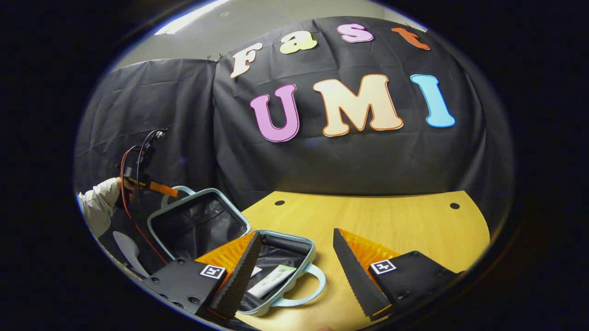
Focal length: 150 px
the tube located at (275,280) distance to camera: 10.1 inches
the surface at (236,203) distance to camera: 41.5 inches
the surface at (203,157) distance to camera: 34.2 inches
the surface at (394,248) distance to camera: 11.9 inches
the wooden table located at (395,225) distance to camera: 15.7 inches
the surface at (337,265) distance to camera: 12.3 inches
